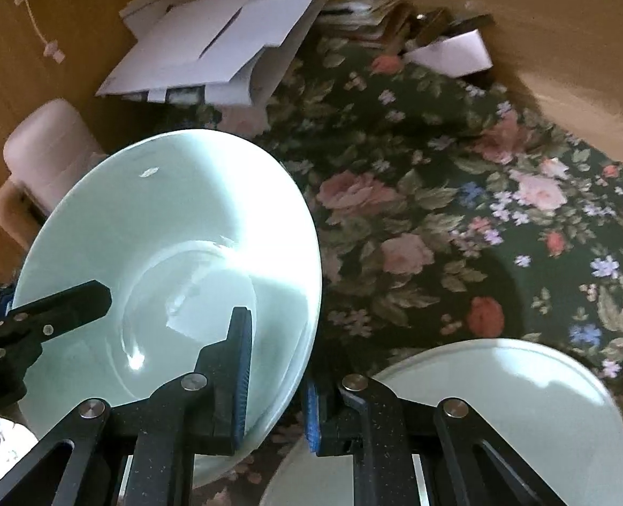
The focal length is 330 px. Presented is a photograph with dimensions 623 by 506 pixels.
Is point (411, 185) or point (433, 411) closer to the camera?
point (433, 411)

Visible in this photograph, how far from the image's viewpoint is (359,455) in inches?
2.55

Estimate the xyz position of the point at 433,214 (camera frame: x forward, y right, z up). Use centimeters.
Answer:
(23.0, 9.0, 2.7)

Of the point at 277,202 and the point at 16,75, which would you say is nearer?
the point at 277,202

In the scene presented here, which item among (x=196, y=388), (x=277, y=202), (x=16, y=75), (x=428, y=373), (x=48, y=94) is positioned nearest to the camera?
(x=196, y=388)

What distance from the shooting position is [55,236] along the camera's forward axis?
0.416 feet

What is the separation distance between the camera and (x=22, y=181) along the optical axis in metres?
0.191

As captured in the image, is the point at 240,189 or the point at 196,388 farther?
the point at 240,189

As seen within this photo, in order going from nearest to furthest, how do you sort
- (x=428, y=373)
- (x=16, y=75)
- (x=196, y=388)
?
(x=196, y=388) < (x=428, y=373) < (x=16, y=75)

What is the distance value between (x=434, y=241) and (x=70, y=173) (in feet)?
0.939

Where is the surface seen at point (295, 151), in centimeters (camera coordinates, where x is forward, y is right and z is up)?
(29.3, -1.4, 9.3)

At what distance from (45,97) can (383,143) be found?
0.326m

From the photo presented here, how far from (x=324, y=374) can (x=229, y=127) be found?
0.253 meters

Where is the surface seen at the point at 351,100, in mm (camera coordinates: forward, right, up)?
(232, 33, 115)

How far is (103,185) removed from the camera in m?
0.135

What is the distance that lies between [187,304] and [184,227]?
38 millimetres

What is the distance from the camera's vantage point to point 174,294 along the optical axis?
0.474 ft

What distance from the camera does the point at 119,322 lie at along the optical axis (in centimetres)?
14.8

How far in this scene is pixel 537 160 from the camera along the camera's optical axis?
0.248 meters

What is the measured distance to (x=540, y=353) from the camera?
0.131 meters

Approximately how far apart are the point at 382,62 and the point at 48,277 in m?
0.249

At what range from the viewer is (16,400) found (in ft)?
0.230

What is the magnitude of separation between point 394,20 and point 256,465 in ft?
1.097
